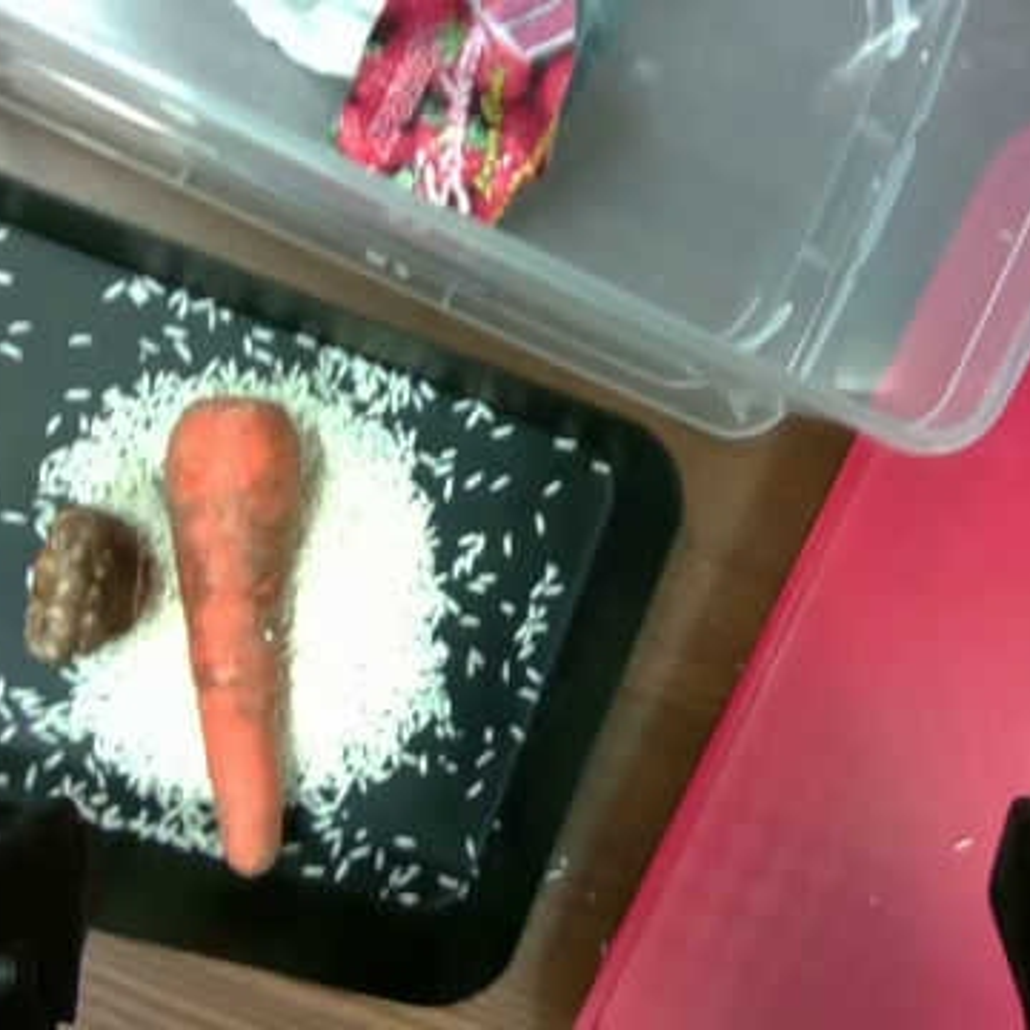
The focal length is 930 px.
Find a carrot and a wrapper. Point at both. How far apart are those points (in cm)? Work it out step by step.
Carrot: at (230, 645), depth: about 26.1 cm
Wrapper: at (464, 104), depth: about 26.0 cm
Offset in the image plane: about 16.6 cm
Depth offset = 26.1 - 26.0 = 0.1 cm
Total distance = sqrt(offset in the image plane^2 + depth offset^2) = sqrt(16.6^2 + 0.1^2) = 16.6 cm
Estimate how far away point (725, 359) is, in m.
0.212
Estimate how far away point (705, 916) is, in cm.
33.2
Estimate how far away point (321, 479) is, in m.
0.287
